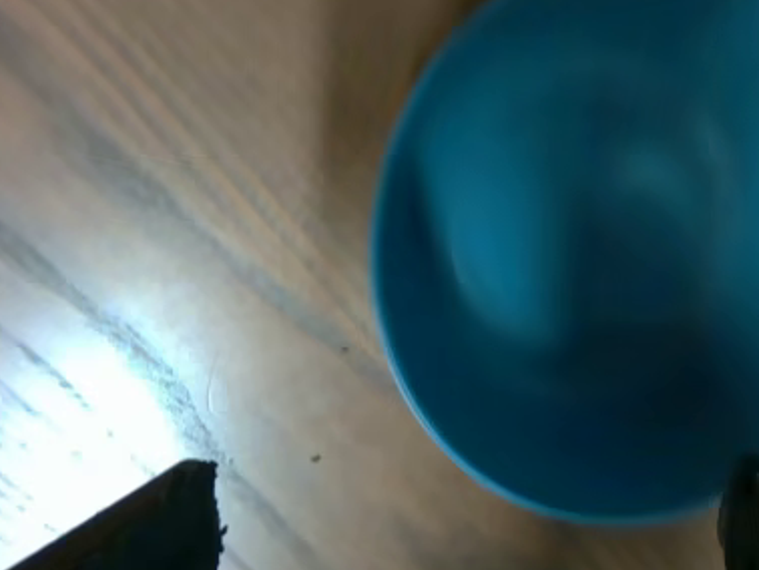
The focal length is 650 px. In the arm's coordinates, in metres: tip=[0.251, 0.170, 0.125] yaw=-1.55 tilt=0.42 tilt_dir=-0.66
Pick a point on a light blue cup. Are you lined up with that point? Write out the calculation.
Light blue cup: pixel (641, 225)
Spot straight below the gripper: (346, 304)
Error right in the picture ≈ 0.113 m
Error up in the picture ≈ 0.027 m
Picture right, in the arm's axes = (cos(yaw), sin(yaw)) = (cos(-1.55), sin(-1.55)) = (0.021, -1.000)
Picture up, in the arm's axes = (-sin(yaw), cos(yaw)) = (1.000, 0.021)
Move = error right × picture right + error up × picture up = 0.113 × (0.021, -1.000) + 0.027 × (1.000, 0.021) = (0.029, -0.112) m
New position = tip + move = (0.251, 0.170) + (0.029, -0.112) = (0.280, 0.058) m
Distance to move = √(0.029² + (-0.112)²) = 0.116 m
Lined up (within 0.02 m)? 0.116 ≥ 0.02, so no
